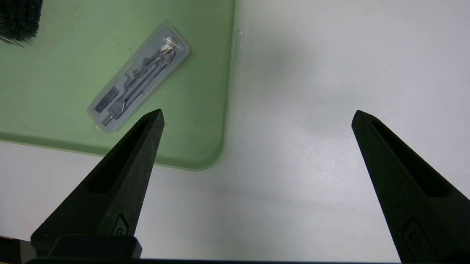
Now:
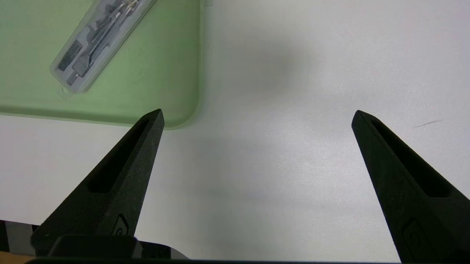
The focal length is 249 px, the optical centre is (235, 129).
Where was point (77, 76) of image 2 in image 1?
[111, 117]
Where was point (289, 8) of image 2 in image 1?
[310, 69]
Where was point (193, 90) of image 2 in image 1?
[217, 135]
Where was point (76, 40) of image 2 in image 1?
[114, 86]
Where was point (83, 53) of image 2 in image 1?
[119, 98]
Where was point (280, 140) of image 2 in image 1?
[295, 184]
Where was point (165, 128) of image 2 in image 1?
[190, 168]
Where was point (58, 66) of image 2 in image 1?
[95, 109]
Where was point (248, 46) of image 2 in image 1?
[270, 99]
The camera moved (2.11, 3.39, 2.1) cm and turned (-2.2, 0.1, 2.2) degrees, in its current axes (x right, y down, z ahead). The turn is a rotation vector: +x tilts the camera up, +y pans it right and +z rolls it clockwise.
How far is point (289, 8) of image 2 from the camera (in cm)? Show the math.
Match in image 1: (310, 69)
Lens distortion: small
Corrected for the turn = (310, 69) rotated by (2.2, -0.1, -2.2) degrees = (308, 56)
Parallax in y = 56 - 8 = 48 px
Pixels from centre = 56 - 129 = -73 px
Depth = (focal length * move down - pixels from centre * move ahead) / parallax = (249 * 3.39 - (-73) * 2.1) / 48 = (844.11 - (-153.3)) / 48 = 997.41 / 48 = 20.8 cm
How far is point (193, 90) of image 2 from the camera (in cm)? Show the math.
Match in image 1: (217, 135)
Lens distortion: small
Corrected for the turn = (217, 135) rotated by (2.2, -0.1, -2.2) degrees = (217, 126)
Parallax in y = 126 - 90 = 36 px
Pixels from centre = 126 - 129 = -3 px
Depth = (focal length * move down - pixels from centre * move ahead) / parallax = (249 * 3.39 - (-3) * 2.1) / 36 = (844.11 - (-6.3)) / 36 = 850.41 / 36 = 23.6 cm
